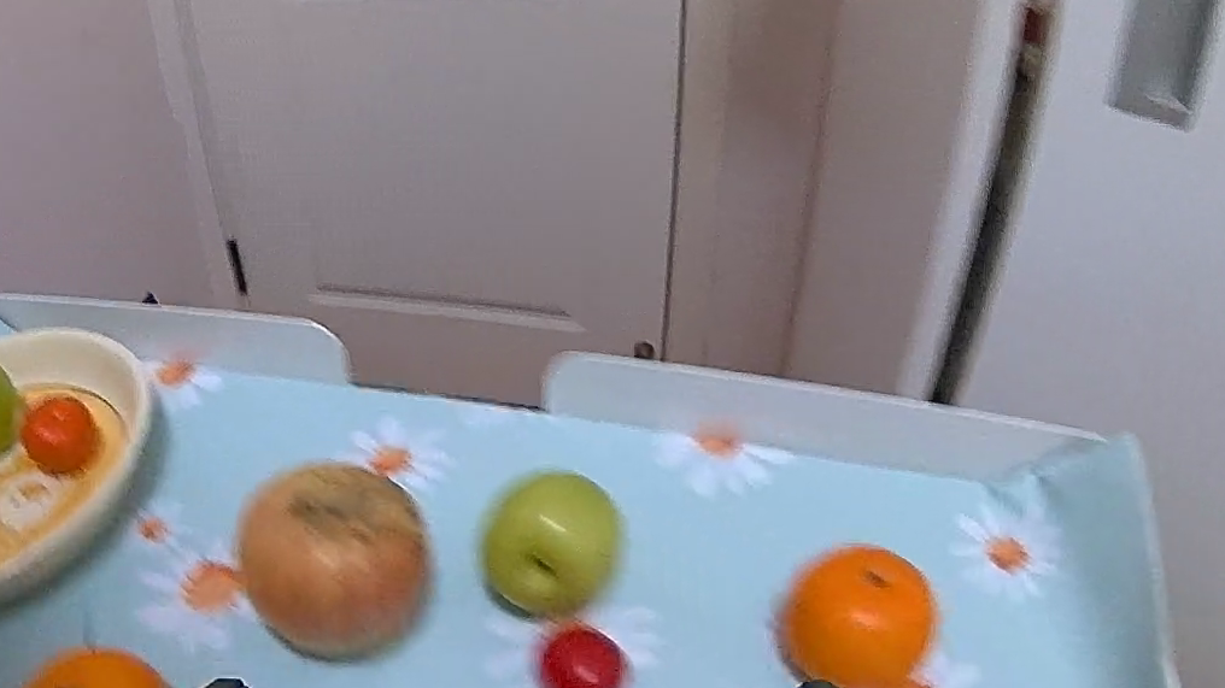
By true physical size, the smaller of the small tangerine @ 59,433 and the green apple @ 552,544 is the small tangerine.
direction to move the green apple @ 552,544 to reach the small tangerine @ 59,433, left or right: left
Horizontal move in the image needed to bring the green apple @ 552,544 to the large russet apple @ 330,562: left.
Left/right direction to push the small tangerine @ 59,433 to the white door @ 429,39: right.
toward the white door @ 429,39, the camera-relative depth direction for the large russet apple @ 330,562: farther
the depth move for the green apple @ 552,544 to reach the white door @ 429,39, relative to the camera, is farther
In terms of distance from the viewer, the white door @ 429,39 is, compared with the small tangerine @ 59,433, farther.
